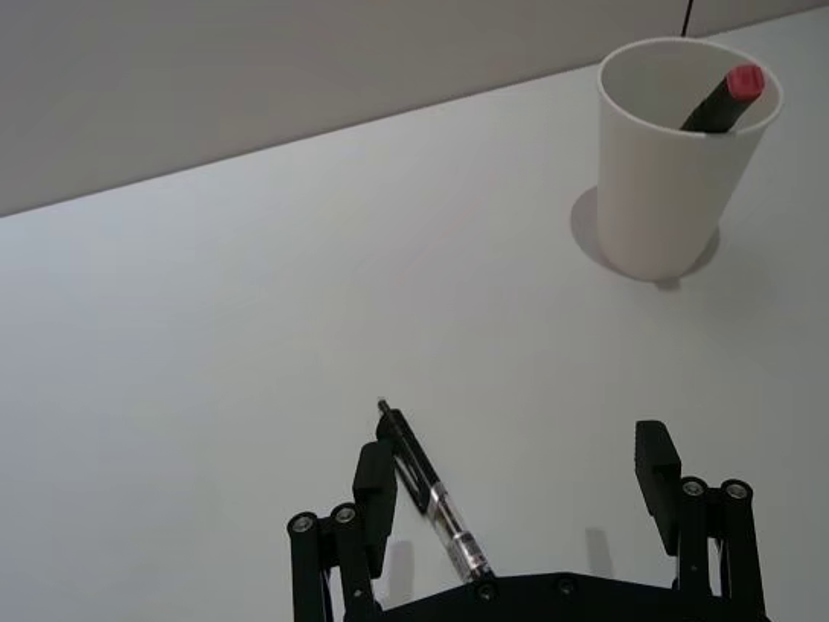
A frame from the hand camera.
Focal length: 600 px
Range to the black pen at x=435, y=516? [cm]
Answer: 25.5
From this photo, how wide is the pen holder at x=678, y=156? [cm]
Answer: 7.2
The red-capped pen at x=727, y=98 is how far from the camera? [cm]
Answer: 23.5
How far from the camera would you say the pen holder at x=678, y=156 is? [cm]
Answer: 26.6
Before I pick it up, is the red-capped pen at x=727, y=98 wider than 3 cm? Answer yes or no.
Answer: No
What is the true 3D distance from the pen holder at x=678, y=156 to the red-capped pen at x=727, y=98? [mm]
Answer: 37
